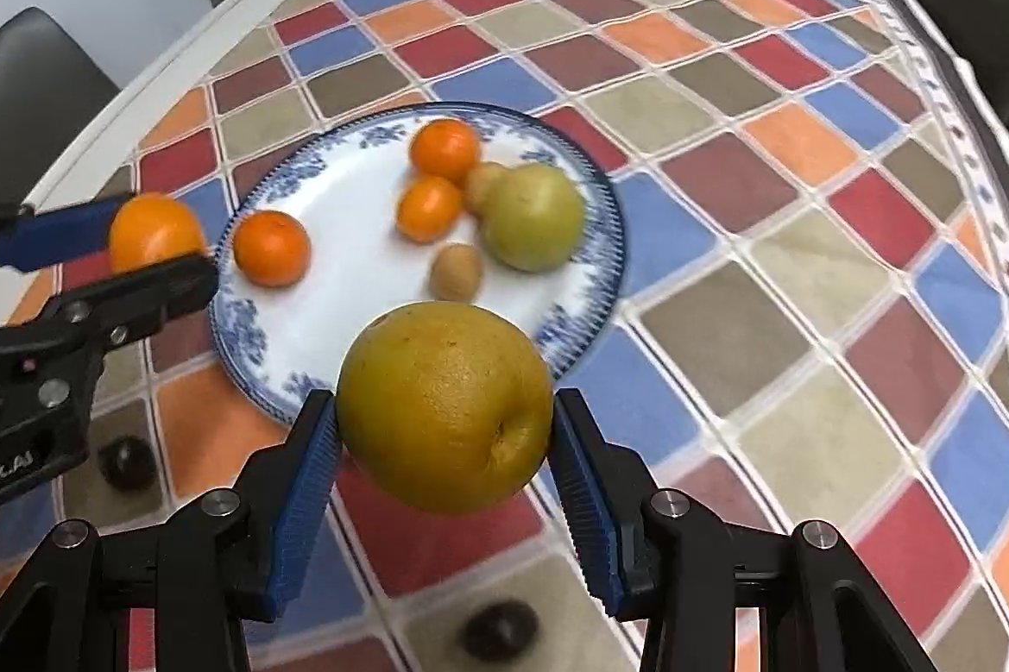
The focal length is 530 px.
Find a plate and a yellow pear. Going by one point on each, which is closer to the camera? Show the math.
Plate: at (596, 217), depth ≈ 25.5 cm
Yellow pear: at (447, 407), depth ≈ 10.2 cm
Comparison: 10.2 < 25.5
Closer: yellow pear
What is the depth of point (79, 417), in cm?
8.4
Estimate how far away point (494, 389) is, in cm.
10.5
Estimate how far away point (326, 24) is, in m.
0.468
